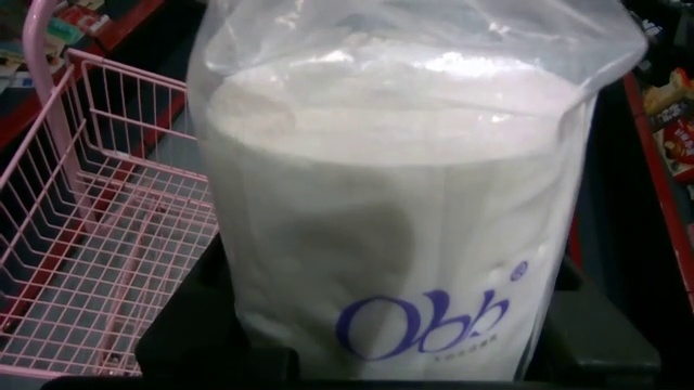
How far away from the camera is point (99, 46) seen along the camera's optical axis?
0.934 m

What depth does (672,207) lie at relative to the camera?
994 millimetres

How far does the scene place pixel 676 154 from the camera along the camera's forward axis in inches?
41.38

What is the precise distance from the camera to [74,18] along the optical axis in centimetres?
92.6

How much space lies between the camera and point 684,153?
3.395ft

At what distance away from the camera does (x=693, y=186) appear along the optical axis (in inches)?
39.49

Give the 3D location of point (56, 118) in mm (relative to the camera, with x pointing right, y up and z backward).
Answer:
(-475, 131, -597)

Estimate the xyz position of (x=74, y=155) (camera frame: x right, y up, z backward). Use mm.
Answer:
(-498, 78, -666)

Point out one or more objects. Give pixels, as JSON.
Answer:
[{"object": "wrapped pack", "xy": [400, 217]}]

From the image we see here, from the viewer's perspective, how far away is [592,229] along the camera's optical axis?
1.354 m

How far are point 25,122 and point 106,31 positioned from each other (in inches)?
12.86

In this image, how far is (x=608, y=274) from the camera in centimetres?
126.4
